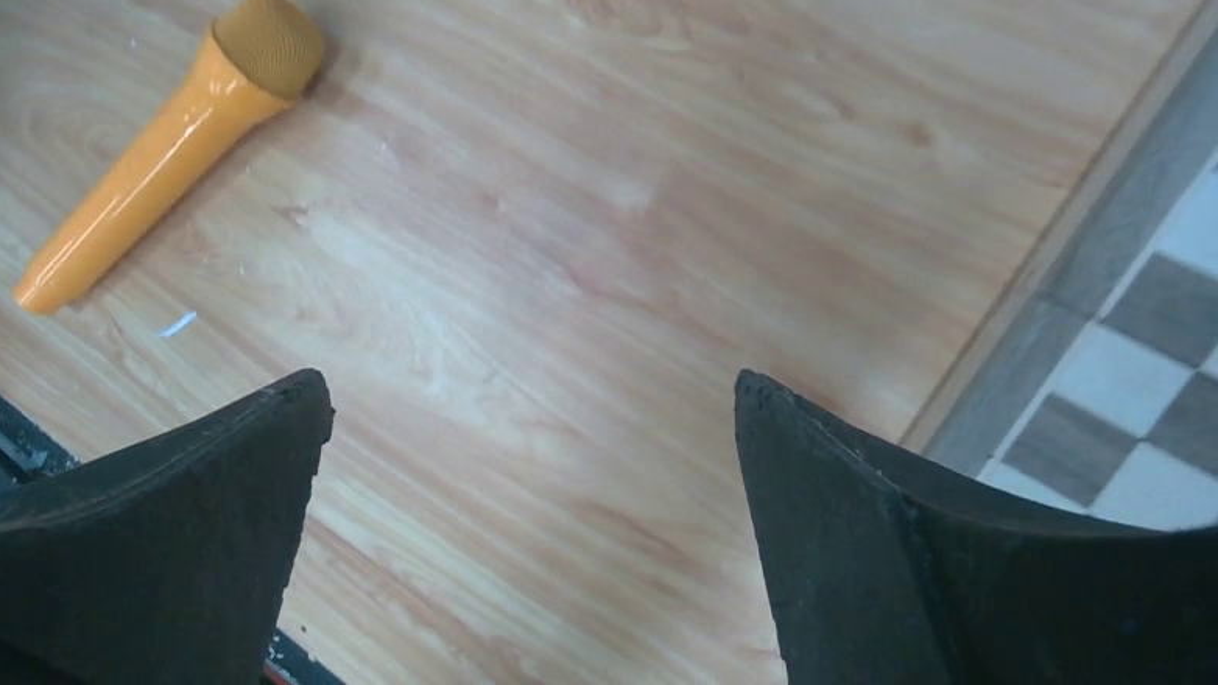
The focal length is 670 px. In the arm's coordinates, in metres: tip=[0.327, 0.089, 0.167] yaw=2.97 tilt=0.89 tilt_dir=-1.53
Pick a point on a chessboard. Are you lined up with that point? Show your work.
Chessboard: at (1159, 312)
Where the gripper would land if lowered straight down: (631, 342)
Offset right in the image ≈ 0.182 m
Offset up in the image ≈ 0.013 m
Image right, in the arm's axes = (cos(yaw), sin(yaw)) = (cos(2.97), sin(2.97)) = (-0.985, 0.171)
Image up, in the arm's axes = (-sin(yaw), cos(yaw)) = (-0.171, -0.985)
Move = offset right · image right + offset up · image up = 0.182 · (-0.985, 0.171) + 0.013 · (-0.171, -0.985) = (-0.181, 0.018) m
Target = tip + move = (0.327, 0.089) + (-0.181, 0.018) = (0.146, 0.107) m
Distance to move = √((-0.181)² + 0.018²) = 0.182 m
Lined up (within 0.02 m)? 0.182 ≥ 0.02, so no
